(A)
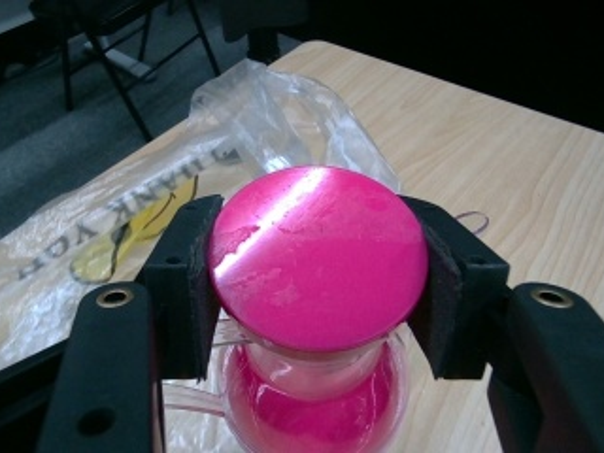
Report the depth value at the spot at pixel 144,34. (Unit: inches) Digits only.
69.9

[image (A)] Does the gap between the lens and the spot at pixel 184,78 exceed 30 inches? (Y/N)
Y.

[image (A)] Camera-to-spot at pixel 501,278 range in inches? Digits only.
3.1

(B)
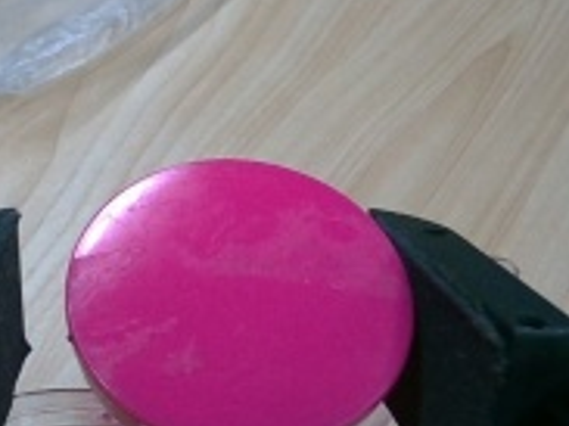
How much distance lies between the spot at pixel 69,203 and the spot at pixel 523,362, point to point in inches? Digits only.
7.6

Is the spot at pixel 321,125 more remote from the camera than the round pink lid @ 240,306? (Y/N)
Y.

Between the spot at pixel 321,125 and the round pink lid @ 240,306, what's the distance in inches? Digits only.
8.0

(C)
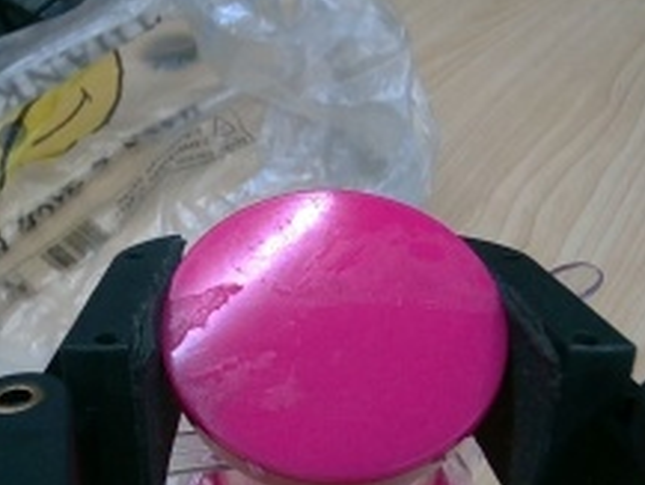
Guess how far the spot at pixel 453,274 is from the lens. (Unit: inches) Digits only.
3.6

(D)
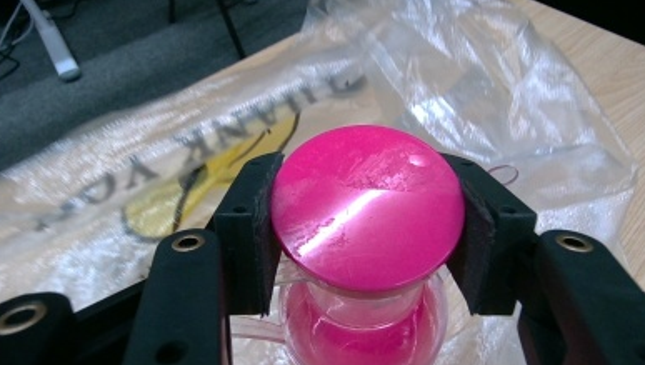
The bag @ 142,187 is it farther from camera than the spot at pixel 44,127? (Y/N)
N.

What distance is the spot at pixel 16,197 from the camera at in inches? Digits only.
6.0

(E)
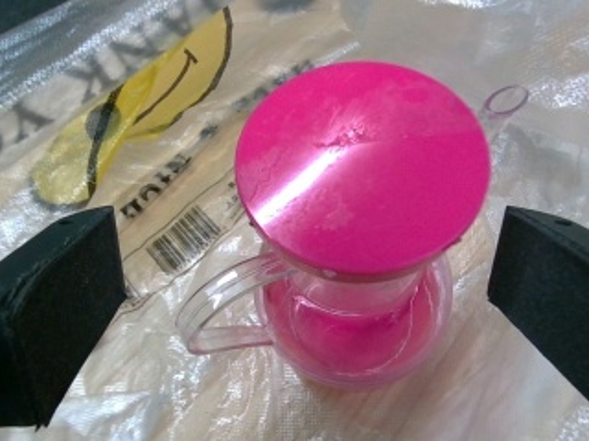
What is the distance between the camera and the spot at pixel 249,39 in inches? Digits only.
9.6

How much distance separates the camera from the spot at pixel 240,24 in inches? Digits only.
9.8

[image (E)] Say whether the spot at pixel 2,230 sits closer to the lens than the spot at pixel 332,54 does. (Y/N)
Y.

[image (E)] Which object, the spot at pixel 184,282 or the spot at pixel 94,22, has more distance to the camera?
spot at pixel 184,282

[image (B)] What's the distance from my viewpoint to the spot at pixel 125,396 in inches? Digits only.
3.0

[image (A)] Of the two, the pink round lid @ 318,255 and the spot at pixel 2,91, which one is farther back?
spot at pixel 2,91

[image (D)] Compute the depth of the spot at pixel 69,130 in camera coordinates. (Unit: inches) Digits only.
47.3

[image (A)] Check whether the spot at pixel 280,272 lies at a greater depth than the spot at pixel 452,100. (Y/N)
N.

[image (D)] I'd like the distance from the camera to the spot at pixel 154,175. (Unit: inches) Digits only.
7.0

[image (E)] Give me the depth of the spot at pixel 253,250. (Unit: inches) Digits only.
7.5

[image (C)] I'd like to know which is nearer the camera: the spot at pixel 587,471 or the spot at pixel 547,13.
spot at pixel 587,471

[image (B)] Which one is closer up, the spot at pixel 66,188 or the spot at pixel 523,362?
spot at pixel 523,362

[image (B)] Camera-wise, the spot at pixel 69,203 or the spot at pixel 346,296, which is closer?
spot at pixel 346,296

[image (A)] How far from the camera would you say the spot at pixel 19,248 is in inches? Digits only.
9.7

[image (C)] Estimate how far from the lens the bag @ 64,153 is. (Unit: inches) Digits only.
14.6

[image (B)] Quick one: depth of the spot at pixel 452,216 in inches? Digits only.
10.2

